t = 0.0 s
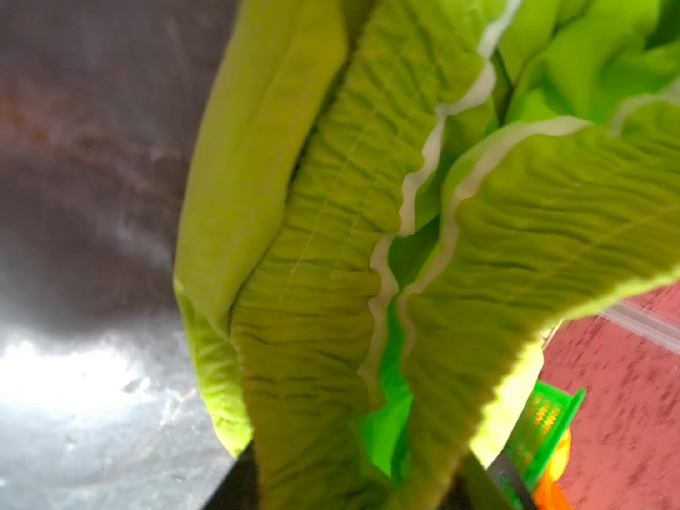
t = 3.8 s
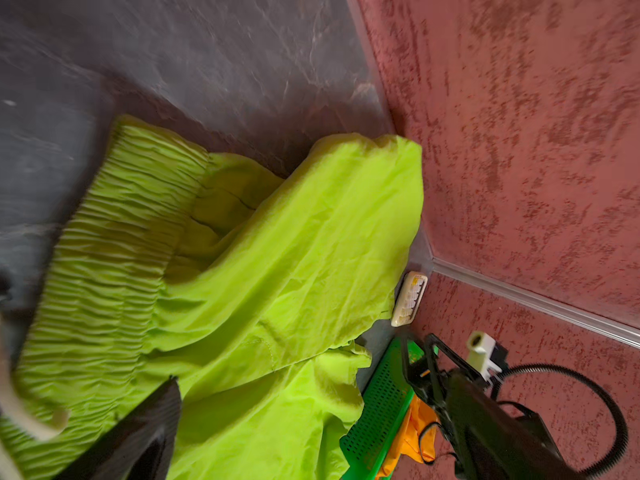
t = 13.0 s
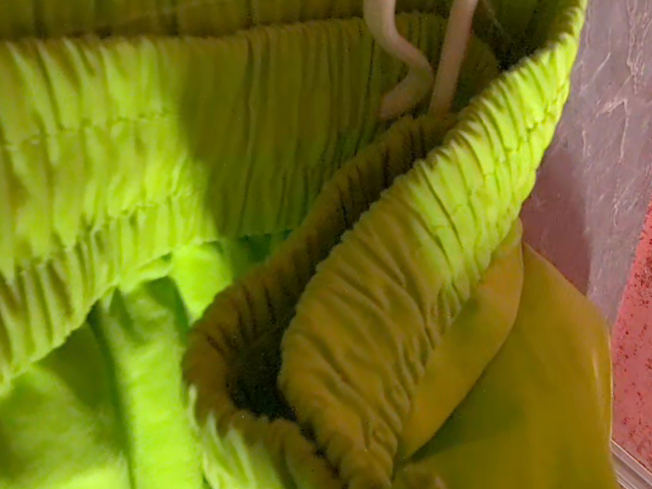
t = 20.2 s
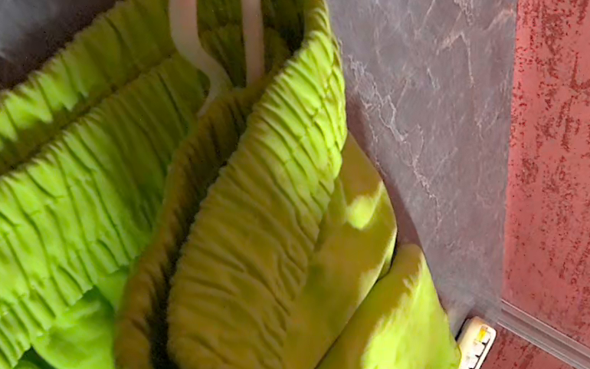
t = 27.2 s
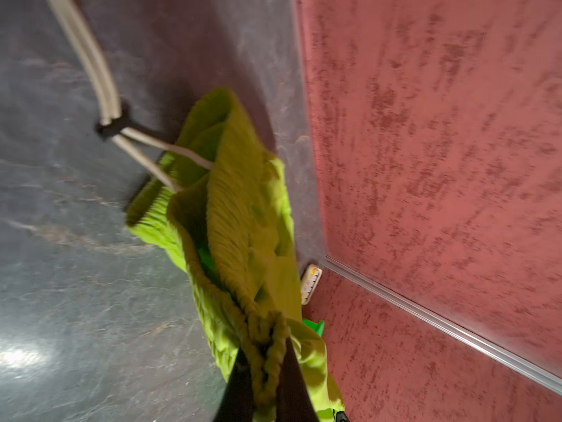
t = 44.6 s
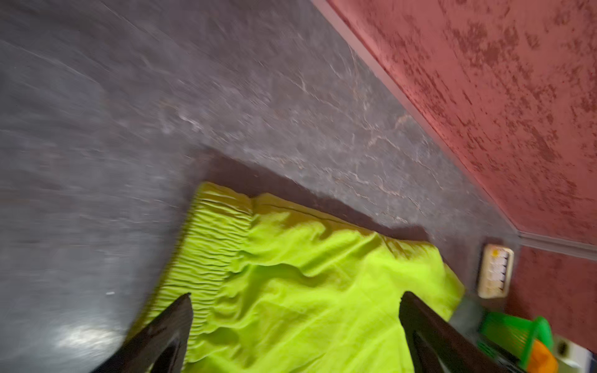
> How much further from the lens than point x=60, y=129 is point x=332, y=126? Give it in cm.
12.6
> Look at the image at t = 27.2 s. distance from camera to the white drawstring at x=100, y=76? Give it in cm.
13.8
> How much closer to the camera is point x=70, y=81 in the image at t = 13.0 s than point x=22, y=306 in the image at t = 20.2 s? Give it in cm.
2.4
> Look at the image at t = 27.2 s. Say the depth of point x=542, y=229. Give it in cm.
36.3
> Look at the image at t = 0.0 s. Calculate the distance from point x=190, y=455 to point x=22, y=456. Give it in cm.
5.1
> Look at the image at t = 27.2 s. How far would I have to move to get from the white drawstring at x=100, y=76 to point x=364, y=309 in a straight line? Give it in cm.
101.9
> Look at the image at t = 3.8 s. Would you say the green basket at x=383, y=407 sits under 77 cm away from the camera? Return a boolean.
True
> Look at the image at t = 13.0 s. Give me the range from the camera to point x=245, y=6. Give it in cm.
11.3
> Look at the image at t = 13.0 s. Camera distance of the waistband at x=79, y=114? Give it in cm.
9.4
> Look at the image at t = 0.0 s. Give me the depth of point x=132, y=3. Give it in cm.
6.2
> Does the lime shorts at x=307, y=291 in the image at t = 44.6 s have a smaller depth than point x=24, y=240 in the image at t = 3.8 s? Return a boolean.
False
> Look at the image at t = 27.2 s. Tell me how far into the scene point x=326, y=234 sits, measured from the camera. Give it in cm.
83.6
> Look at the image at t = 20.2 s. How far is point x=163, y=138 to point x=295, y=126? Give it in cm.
3.5
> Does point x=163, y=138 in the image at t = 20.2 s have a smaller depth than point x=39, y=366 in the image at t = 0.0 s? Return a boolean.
False
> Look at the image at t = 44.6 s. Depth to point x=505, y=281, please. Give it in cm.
55.6
